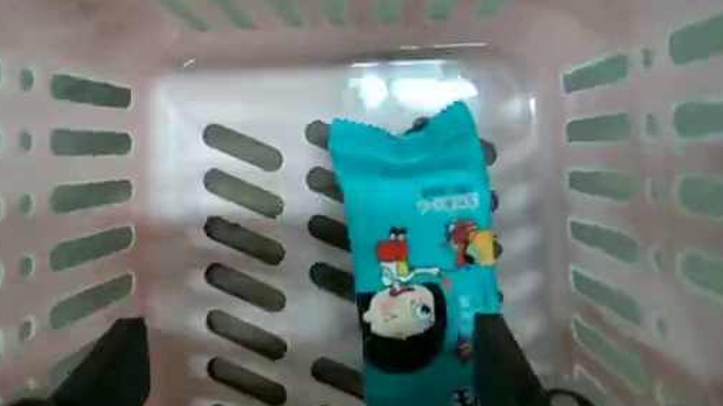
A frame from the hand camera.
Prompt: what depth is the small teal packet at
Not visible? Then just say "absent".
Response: 174 mm.

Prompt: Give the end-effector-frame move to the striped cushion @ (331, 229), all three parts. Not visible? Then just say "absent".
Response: absent

